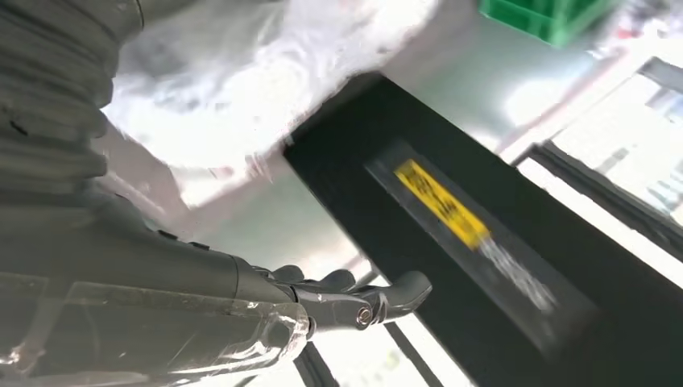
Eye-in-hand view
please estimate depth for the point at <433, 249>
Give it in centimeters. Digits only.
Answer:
26.6
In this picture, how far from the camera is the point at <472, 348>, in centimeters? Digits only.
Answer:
22.6
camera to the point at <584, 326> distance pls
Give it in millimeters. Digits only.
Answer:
214
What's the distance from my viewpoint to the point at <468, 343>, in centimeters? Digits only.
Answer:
22.8
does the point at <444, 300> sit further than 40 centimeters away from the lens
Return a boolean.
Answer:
False
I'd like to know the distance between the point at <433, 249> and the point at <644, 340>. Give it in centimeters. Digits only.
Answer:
13.3
